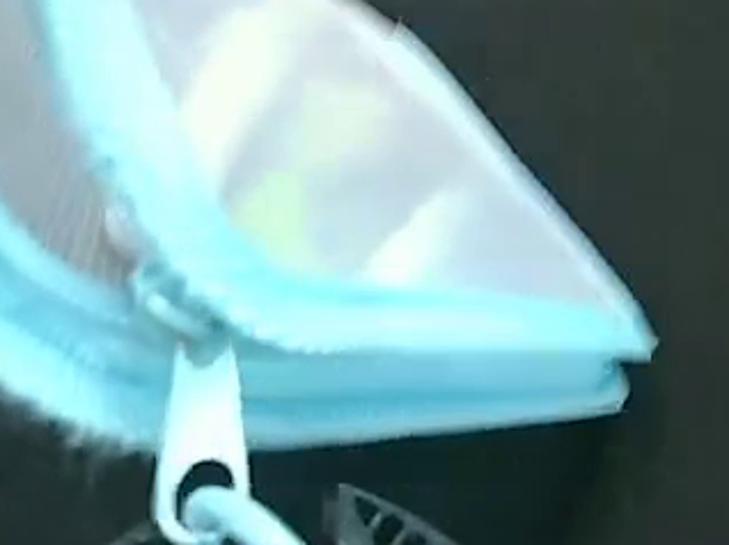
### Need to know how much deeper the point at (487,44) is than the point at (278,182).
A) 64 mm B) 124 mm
A

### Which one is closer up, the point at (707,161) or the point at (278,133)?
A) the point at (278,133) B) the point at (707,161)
A

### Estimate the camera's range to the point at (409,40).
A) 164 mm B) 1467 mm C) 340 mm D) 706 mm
C

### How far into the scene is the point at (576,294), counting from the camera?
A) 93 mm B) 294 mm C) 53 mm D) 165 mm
B

